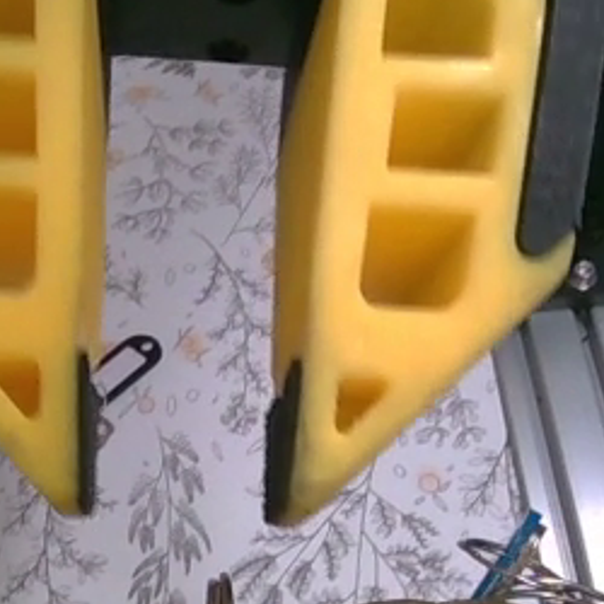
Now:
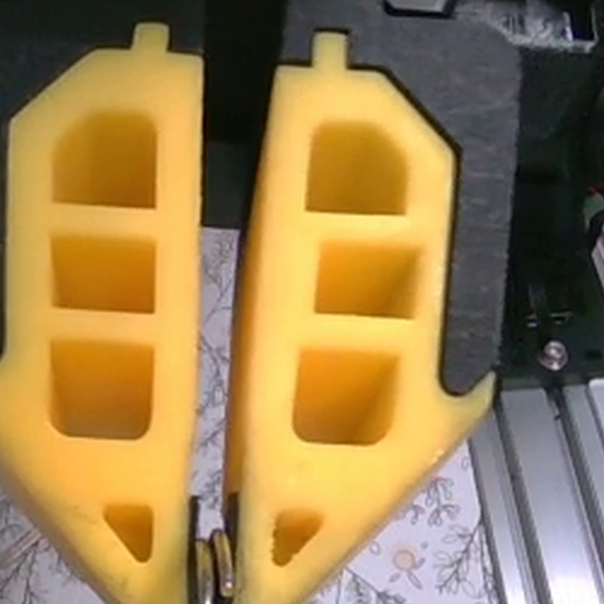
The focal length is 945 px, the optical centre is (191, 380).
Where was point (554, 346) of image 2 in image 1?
[583, 266]
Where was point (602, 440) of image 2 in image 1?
out of view
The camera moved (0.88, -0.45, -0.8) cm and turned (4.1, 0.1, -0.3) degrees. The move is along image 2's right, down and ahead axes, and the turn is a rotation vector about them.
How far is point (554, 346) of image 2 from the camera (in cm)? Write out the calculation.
Match in image 1: (583, 266)
Lens distortion: small
Corrected for the turn = (583, 266) rotated by (-4.1, -0.1, 0.3) degrees = (579, 336)
Parallax in x = 579 - 554 = 25 px
Pixels from centre = 579 - 191 = 388 px
Depth = (focal length * move right - pixels from centre * move ahead) / parallax = (945 * 0.88 - 388 * (-0.8)) / 25 = (831.6 - (-310.4)) / 25 = 1142 / 25 = 45.7 cm
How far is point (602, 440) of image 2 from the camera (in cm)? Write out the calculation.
Match in image 1: out of view, so can't triangulate
Estimated depth: about 43.6 cm
